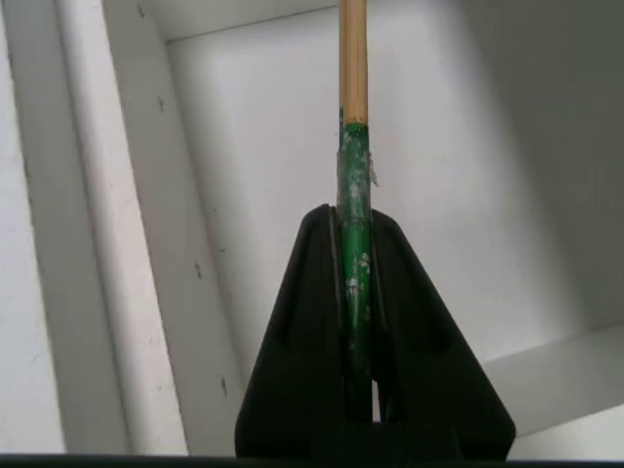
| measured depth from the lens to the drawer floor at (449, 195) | 30.9 centimetres. |
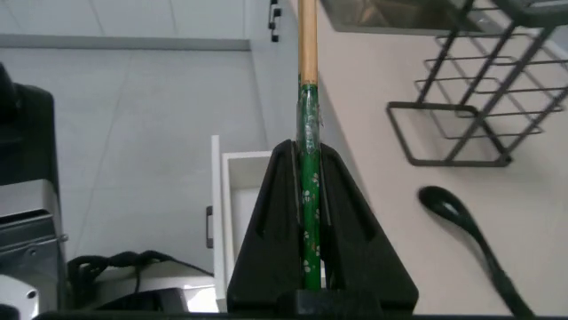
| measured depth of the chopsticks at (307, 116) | 11.3 centimetres. |
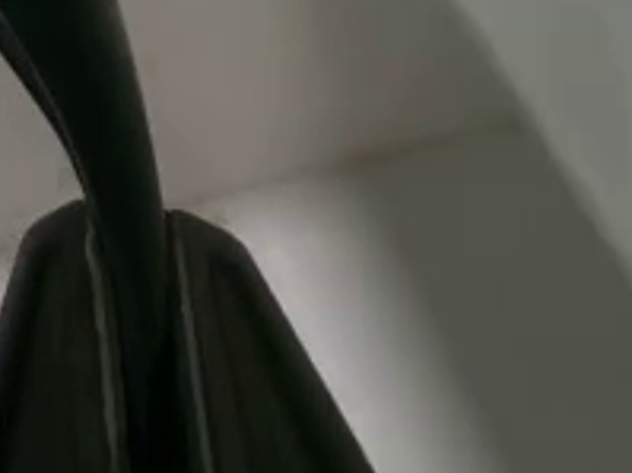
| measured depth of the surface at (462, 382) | 34.6 centimetres. |
